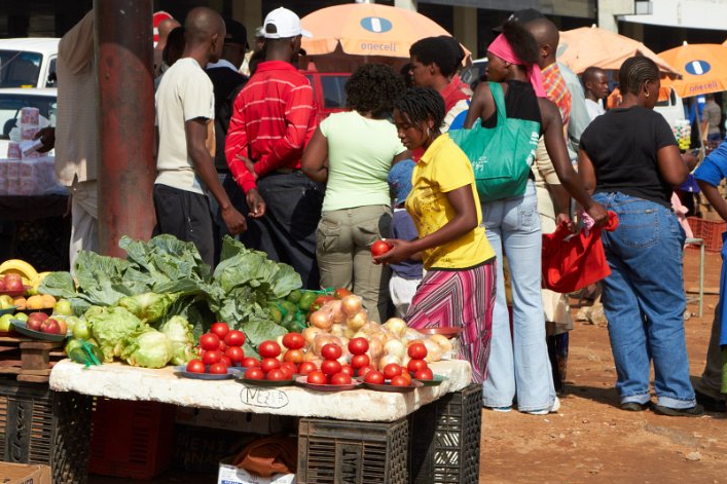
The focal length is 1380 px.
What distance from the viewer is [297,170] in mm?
8083

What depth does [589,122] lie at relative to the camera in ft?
29.4

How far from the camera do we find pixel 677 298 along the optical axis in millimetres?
8111

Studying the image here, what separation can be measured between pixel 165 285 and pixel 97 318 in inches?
14.9

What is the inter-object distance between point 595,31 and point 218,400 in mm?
12325

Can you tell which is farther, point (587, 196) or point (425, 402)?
point (587, 196)

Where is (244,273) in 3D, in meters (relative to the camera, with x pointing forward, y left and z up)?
(6.26, 0.54, -0.14)

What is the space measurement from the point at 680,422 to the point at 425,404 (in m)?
2.70

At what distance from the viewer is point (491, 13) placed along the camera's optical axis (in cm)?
3720

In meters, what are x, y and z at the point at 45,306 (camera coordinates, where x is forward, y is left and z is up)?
(6.39, 1.46, -0.30)

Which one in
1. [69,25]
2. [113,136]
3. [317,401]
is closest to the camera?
[317,401]

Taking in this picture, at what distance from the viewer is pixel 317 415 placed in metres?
5.54

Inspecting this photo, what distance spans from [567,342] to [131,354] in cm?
378

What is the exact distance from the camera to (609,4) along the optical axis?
111 feet

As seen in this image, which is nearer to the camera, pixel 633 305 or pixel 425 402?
pixel 425 402

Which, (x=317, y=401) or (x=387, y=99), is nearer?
(x=317, y=401)

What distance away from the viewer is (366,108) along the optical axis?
7526mm

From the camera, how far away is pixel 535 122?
293 inches

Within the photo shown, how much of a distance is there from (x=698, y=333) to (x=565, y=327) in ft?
11.7

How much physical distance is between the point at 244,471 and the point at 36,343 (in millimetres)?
1060

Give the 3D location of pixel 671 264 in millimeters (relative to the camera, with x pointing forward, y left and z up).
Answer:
(8047, -1800, -132)

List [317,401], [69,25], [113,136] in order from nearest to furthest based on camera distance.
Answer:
[317,401] → [113,136] → [69,25]

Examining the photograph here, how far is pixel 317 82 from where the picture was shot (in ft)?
53.3
